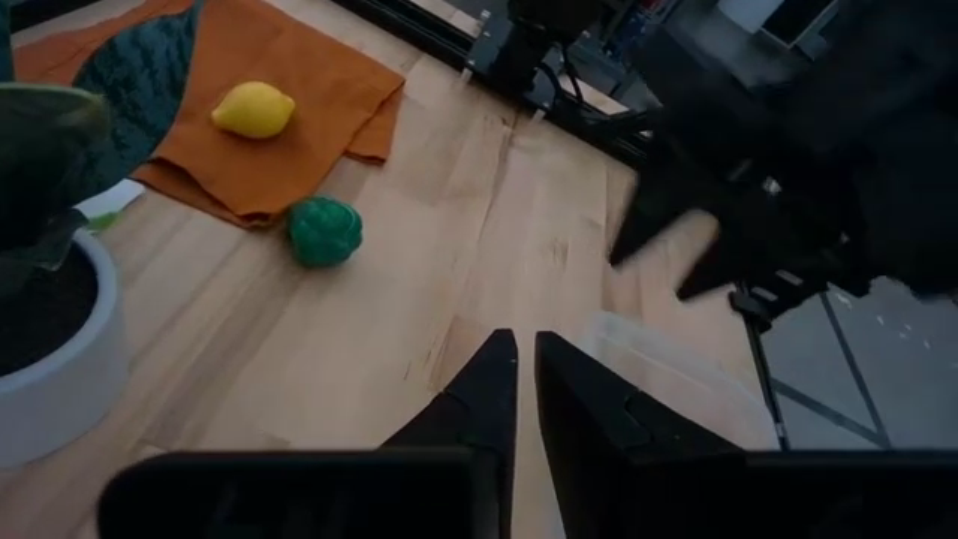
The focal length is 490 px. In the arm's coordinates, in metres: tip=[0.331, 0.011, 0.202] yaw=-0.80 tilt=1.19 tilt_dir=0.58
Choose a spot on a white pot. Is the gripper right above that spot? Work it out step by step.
White pot: at (57, 396)
Spot straight below the gripper: below the image
Error right in the image ≈ -0.131 m
Error up in the image ≈ 0.040 m
Image right, in the arm's axes = (cos(yaw), sin(yaw)) = (cos(-0.80), sin(-0.80)) = (0.697, -0.717)
Image up, in the arm's axes = (-sin(yaw), cos(yaw)) = (0.717, 0.697)
Move = error right × image right + error up × image up = -0.131 × (0.697, -0.717) + 0.040 × (0.717, 0.697) = (-0.063, 0.122) m
New position = tip + move = (0.331, 0.011) + (-0.063, 0.122) = (0.268, 0.133) m
Length of the move = √((-0.063)² + 0.122²) = 0.137 m
Lined up (within 0.02 m)? 0.137 ≥ 0.02, so no
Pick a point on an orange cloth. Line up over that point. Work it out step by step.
Orange cloth: at (237, 177)
Spot straight below the gripper: below the image
Error right in the image ≈ -0.129 m
Error up in the image ≈ 0.242 m
Image right, in the arm's axes = (cos(yaw), sin(yaw)) = (cos(-0.80), sin(-0.80)) = (0.697, -0.717)
Image up, in the arm's axes = (-sin(yaw), cos(yaw)) = (0.717, 0.697)
Move = error right × image right + error up × image up = -0.129 × (0.697, -0.717) + 0.242 × (0.717, 0.697) = (0.084, 0.261) m
New position = tip + move = (0.331, 0.011) + (0.084, 0.261) = (0.415, 0.272) m
Length of the move = √(0.084² + 0.261²) = 0.274 m
Lined up already (within 0.02 m)? 0.274 ≥ 0.02, so no
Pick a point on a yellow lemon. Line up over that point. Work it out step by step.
Yellow lemon: at (250, 114)
Spot straight below the gripper: below the image
Error right in the image ≈ -0.137 m
Error up in the image ≈ 0.288 m
Image right, in the arm's axes = (cos(yaw), sin(yaw)) = (cos(-0.80), sin(-0.80)) = (0.697, -0.717)
Image up, in the arm's axes = (-sin(yaw), cos(yaw)) = (0.717, 0.697)
Move = error right × image right + error up × image up = -0.137 × (0.697, -0.717) + 0.288 × (0.717, 0.697) = (0.111, 0.299) m
New position = tip + move = (0.331, 0.011) + (0.111, 0.299) = (0.442, 0.310) m
Length of the move = √(0.111² + 0.299²) = 0.319 m
Lined up already (within 0.02 m)? 0.319 ≥ 0.02, so no
